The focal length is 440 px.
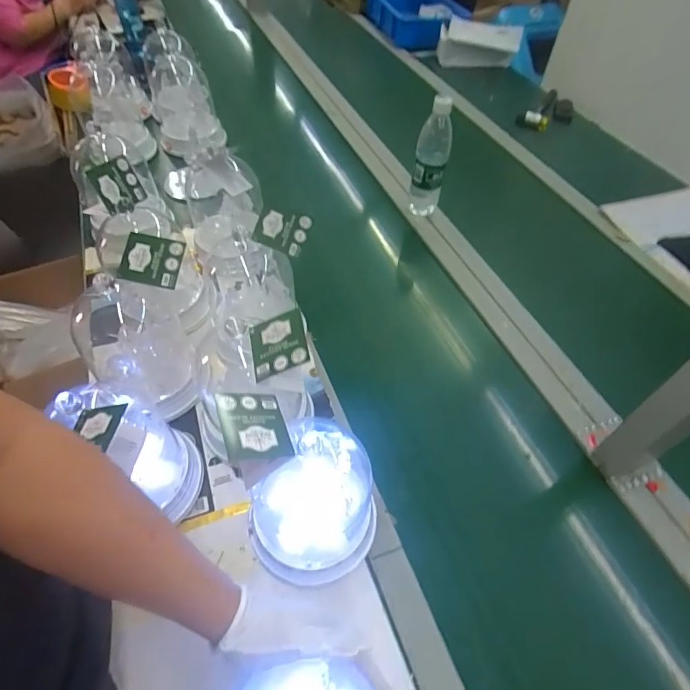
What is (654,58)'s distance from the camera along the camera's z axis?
136.6 cm

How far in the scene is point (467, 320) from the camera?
1188mm

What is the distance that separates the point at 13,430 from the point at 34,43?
6.165 feet

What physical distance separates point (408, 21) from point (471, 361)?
1.325m

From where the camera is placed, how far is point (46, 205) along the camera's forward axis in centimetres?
129.7

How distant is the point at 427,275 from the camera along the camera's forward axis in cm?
114.5

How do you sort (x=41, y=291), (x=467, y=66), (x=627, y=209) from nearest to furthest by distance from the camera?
(x=627, y=209) < (x=41, y=291) < (x=467, y=66)

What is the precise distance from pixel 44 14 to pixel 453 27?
1.436m

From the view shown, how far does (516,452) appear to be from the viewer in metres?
1.219

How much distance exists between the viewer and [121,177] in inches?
24.20

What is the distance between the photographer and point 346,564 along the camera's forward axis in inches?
19.29

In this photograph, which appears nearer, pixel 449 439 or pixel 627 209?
pixel 627 209

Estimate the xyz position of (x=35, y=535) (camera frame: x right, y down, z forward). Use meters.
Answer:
(-0.199, 0.123, 0.279)

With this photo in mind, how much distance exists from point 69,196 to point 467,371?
1274 millimetres

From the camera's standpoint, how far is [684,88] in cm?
142.5

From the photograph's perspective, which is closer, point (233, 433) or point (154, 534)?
point (154, 534)

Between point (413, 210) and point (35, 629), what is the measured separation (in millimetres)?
890

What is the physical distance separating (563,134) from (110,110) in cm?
121.6

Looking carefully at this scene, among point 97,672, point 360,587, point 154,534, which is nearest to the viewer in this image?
point 154,534

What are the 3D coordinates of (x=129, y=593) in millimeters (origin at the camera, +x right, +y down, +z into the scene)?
(-158, 182, 317)

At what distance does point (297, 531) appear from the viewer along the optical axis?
1.729ft

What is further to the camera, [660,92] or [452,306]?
[660,92]

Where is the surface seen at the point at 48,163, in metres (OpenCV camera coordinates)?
(-0.906, -0.553, 1.354)
